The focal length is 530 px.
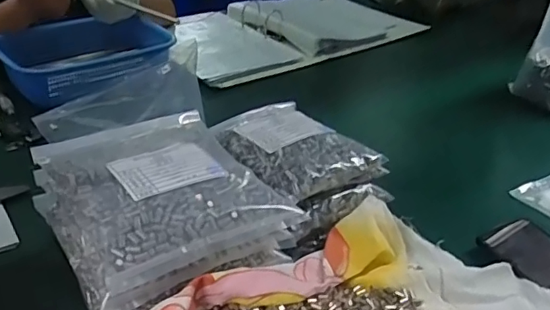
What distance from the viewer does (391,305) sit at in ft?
1.67

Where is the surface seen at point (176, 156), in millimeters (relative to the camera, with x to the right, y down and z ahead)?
(-98, 1, 524)

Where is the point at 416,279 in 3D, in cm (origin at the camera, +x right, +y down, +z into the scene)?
(14.3, 12.6, 54.2)

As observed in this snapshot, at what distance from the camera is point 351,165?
577 mm

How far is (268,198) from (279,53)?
67.7cm

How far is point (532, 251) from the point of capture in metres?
0.58

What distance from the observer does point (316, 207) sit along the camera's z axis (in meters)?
0.57

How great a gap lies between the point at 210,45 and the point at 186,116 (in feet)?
1.79

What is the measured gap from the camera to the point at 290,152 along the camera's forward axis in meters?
0.57

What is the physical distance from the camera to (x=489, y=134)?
39.21 inches

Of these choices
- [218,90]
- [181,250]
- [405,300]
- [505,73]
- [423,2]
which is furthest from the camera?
[423,2]

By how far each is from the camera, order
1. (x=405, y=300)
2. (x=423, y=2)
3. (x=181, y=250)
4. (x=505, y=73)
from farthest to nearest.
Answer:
1. (x=423, y=2)
2. (x=505, y=73)
3. (x=405, y=300)
4. (x=181, y=250)

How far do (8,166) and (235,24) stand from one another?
0.67 metres

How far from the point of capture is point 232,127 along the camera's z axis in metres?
0.62

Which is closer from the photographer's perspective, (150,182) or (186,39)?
(150,182)

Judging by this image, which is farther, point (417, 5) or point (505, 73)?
point (417, 5)

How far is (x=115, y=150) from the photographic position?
1.785 feet

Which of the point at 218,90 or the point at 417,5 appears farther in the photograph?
the point at 417,5

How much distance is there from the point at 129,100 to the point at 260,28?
0.65 metres

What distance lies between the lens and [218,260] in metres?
0.48

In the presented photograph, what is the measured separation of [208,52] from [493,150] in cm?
58.7

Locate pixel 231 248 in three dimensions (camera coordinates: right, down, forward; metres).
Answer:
(-0.041, 0.087, 0.487)

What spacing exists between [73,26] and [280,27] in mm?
435
